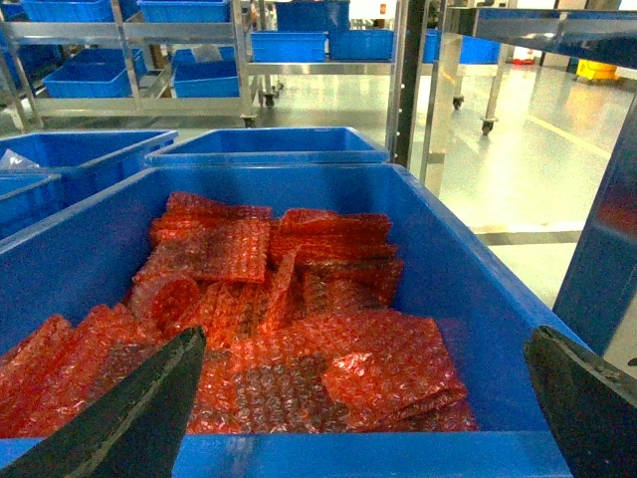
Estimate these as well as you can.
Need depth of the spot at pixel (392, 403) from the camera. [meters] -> The camera is 0.233 meters from the spot at pixel (392, 403).
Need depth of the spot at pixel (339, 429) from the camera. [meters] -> The camera is 0.224 meters from the spot at pixel (339, 429).
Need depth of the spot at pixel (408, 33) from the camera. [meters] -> The camera is 0.737 meters from the spot at pixel (408, 33).
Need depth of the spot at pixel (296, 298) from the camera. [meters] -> The camera is 0.378 meters from the spot at pixel (296, 298).
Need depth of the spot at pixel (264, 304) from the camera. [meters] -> The camera is 0.376 meters from the spot at pixel (264, 304).
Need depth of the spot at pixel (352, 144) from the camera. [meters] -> The camera is 0.861 meters from the spot at pixel (352, 144).
